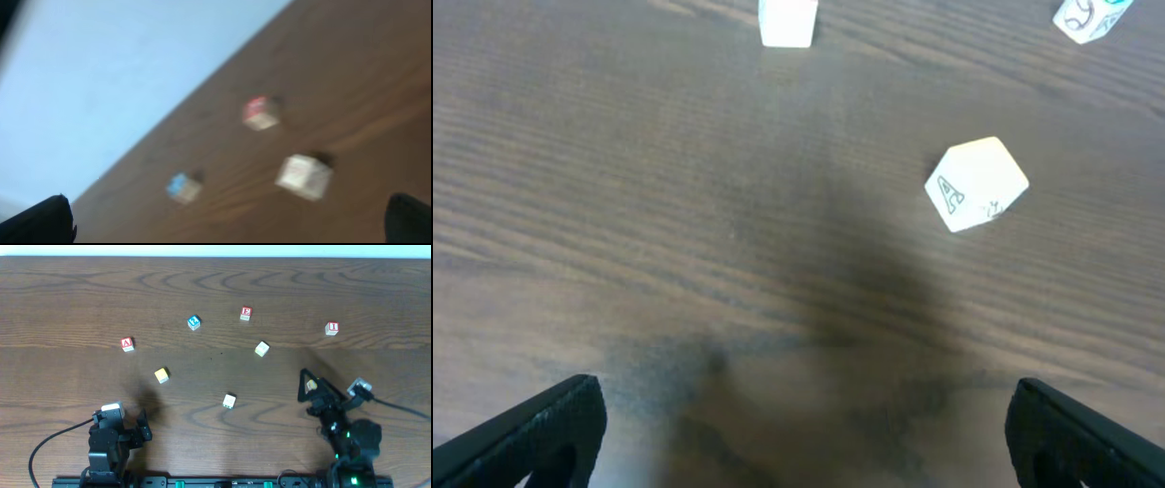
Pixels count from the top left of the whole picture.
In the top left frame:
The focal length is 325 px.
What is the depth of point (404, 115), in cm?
27.7
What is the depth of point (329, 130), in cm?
33.6
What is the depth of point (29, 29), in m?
0.631
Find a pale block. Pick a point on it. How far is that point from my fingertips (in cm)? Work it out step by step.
Where the fingertips would meet: at (222, 220), depth ≈ 9.5 cm
Pale block: at (303, 174), depth ≈ 30.0 cm
Ahead = object depth - fingertip depth = 30.0 - 9.5 = 20.5 cm
Right of the fingertips ≈ 7.5 cm
Down from the fingertips ≈ 3.3 cm
Straight-line distance = √(ahead² + right² + down²) = √(20.5² + 7.5² + 3.3²) = 22.1 cm
